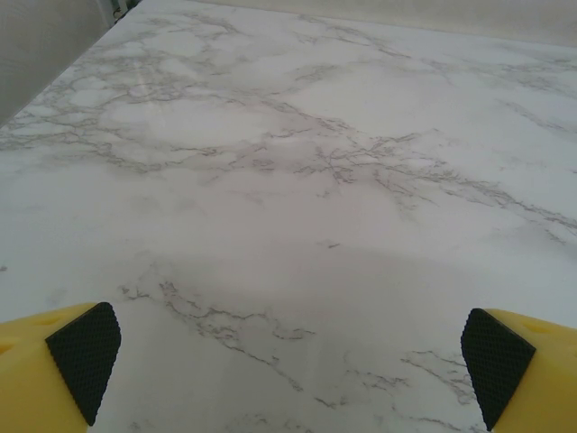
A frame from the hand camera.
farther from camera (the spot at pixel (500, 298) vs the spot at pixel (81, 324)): spot at pixel (500, 298)
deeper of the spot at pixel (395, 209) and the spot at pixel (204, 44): spot at pixel (204, 44)
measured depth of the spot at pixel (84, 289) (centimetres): 17
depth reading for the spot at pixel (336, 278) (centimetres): 18
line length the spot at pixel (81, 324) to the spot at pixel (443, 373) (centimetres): 14
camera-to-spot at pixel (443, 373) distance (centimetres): 15
